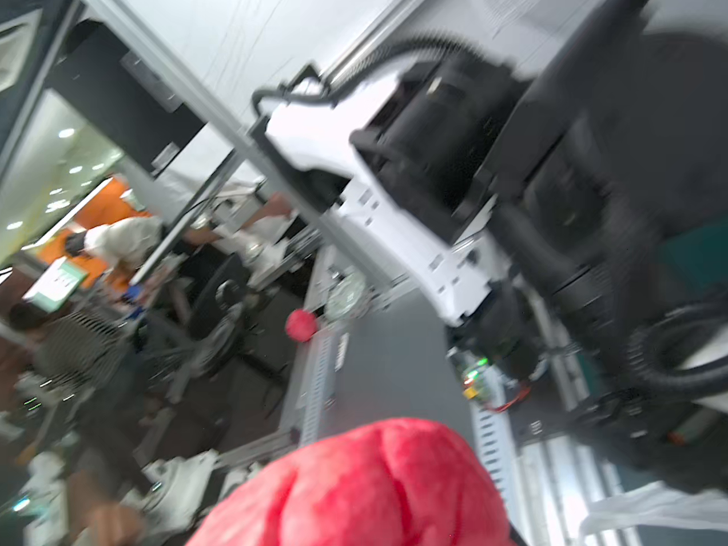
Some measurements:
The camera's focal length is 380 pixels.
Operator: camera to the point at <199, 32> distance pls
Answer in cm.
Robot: That's 59 cm.
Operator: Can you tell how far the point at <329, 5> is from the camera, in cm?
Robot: The depth is 55 cm.
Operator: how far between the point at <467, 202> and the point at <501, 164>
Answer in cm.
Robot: I get 3 cm.
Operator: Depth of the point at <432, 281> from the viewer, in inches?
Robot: Looks like 17 in.
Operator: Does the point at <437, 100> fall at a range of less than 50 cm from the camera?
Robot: yes
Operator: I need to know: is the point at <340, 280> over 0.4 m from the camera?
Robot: yes
